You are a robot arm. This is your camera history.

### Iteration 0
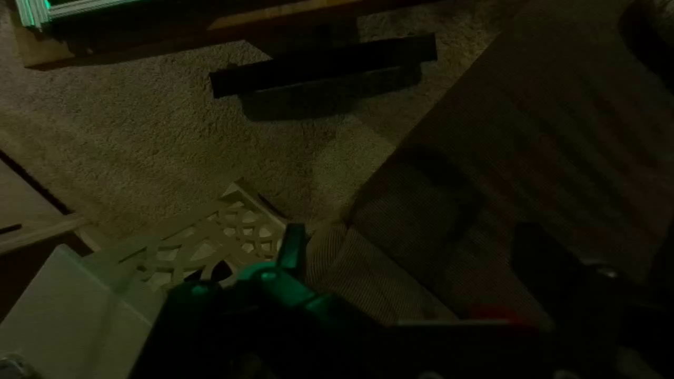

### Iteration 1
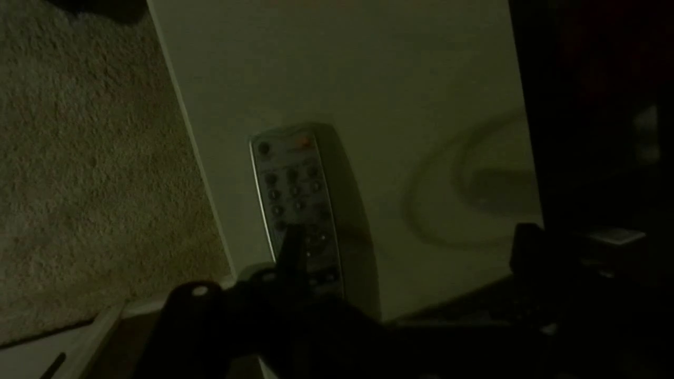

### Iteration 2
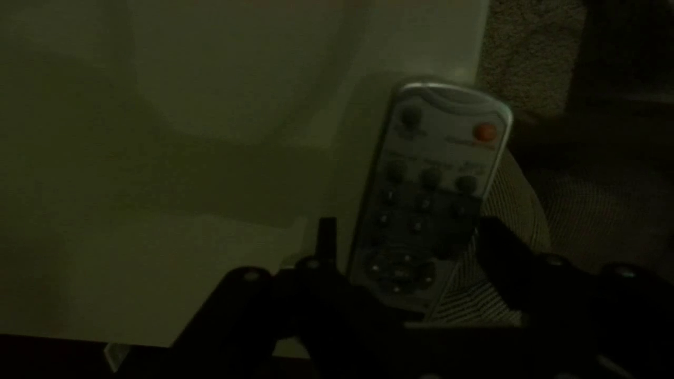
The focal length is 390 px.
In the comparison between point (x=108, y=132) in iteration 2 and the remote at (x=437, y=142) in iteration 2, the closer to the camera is the remote at (x=437, y=142) in iteration 2.
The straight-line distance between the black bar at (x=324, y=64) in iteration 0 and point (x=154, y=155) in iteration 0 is 25.2 inches.
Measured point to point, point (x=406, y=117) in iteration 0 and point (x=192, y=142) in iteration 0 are 26.4 inches apart.
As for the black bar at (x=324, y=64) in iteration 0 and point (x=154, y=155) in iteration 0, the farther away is point (x=154, y=155) in iteration 0.
